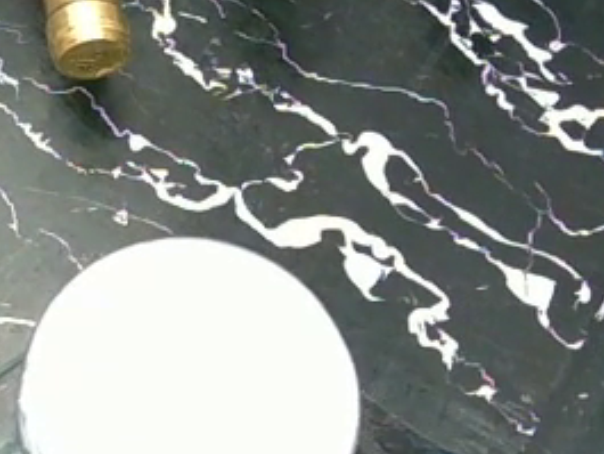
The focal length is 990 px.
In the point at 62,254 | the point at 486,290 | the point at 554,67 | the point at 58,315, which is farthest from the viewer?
the point at 554,67

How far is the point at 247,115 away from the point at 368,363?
0.108m

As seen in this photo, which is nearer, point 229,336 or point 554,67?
point 229,336

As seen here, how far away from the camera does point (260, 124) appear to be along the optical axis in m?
0.390

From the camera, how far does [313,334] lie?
96mm

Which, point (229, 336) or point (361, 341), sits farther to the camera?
point (361, 341)

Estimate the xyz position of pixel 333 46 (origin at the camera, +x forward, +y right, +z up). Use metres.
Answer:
(0.412, 0.011, 0.073)

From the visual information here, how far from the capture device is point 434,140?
403 mm

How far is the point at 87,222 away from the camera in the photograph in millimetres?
357

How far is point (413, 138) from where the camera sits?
401 mm

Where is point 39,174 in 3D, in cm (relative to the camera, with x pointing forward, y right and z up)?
(36.1, -9.8, 2.0)

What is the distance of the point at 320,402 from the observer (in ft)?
0.306

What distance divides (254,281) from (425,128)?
314 mm

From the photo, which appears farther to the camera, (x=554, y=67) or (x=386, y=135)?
(x=554, y=67)

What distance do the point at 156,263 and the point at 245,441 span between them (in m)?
0.019

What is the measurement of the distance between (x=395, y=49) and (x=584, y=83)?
78mm

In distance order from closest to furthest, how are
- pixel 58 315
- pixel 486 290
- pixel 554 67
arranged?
1. pixel 58 315
2. pixel 486 290
3. pixel 554 67

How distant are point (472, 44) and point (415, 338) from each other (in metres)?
0.133

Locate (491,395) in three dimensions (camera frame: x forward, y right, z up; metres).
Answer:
(0.362, 0.065, -0.060)

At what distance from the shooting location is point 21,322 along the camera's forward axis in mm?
335

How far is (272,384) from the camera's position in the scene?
93mm

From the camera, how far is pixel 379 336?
1.189 ft

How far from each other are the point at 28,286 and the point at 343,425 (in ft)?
0.879
